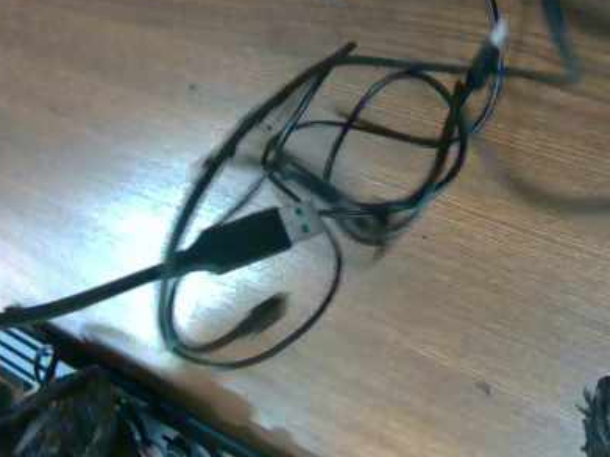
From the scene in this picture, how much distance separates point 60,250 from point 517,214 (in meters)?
0.421

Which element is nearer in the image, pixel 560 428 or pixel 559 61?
pixel 559 61

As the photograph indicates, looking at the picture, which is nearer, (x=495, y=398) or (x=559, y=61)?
(x=559, y=61)

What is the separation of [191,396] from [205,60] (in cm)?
29.2

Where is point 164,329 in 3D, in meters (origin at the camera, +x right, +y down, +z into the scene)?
(-0.121, 0.088, 0.460)

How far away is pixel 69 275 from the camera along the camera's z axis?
51.1 centimetres

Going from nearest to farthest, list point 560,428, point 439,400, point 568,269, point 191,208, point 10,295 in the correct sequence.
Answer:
point 568,269, point 560,428, point 439,400, point 191,208, point 10,295

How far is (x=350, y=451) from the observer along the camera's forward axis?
390mm

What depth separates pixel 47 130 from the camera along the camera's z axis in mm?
468

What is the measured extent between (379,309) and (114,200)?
9.83 inches

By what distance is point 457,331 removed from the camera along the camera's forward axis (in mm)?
316

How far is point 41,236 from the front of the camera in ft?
1.692

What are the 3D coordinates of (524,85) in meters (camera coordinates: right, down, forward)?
(0.117, -0.076, 0.256)

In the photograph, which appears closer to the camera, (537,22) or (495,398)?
(537,22)

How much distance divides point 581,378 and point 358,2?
0.843 ft

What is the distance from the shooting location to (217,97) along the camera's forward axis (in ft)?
1.190

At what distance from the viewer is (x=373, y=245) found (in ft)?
1.085

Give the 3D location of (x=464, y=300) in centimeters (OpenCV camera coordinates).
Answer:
(9.9, 4.5, 30.8)

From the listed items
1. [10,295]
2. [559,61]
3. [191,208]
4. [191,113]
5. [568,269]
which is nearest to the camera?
[559,61]

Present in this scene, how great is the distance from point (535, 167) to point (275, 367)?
0.817 ft

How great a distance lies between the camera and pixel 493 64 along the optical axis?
0.262 m

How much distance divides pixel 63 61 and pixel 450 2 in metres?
0.325

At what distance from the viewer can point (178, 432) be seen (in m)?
0.446
